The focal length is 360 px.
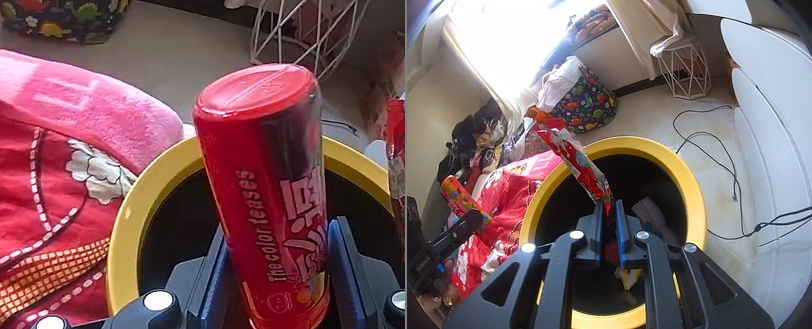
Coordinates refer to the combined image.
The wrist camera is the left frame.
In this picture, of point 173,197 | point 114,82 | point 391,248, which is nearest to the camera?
point 173,197

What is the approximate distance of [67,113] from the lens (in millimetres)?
311

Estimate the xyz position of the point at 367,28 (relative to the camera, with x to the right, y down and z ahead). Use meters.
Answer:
(0.629, -0.536, 1.241)

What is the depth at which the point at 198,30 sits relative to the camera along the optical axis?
4.493ft

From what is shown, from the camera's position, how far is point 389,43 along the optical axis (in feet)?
3.709

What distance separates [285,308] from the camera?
0.351 ft

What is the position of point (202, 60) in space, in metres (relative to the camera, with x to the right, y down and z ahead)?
(-0.005, -0.371, 1.262)

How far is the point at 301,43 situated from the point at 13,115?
1213 mm

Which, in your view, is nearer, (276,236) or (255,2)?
(276,236)

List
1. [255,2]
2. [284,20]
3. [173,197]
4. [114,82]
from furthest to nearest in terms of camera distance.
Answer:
[255,2]
[284,20]
[114,82]
[173,197]

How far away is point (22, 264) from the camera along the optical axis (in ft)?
0.688

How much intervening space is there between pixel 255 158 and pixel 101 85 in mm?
307

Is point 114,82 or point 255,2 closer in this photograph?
point 114,82

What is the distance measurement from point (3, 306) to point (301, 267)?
190mm

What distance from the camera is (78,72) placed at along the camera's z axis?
35.4cm

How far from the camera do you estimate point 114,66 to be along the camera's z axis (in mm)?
1156

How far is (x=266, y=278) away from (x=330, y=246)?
0.022 m

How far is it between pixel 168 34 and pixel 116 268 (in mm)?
1249

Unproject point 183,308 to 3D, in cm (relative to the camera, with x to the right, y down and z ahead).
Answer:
(-0.6, 3.5, 8.4)

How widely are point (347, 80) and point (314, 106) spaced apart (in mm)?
1415

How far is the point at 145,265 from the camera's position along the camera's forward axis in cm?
22.3

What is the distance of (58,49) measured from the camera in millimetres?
1146

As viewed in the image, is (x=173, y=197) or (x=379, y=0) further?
(x=379, y=0)
